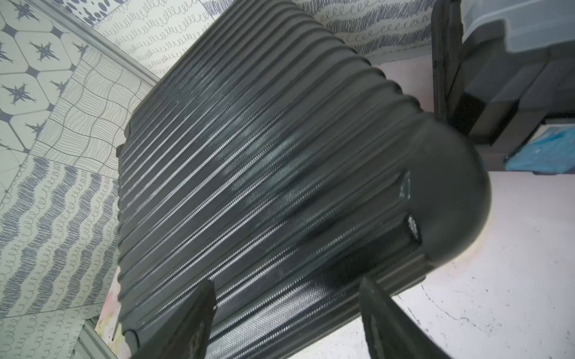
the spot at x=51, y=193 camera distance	20.6 inches.
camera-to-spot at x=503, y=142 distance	7.4 inches.
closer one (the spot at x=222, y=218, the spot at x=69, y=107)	The spot at x=222, y=218.
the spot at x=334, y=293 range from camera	4.7 inches.
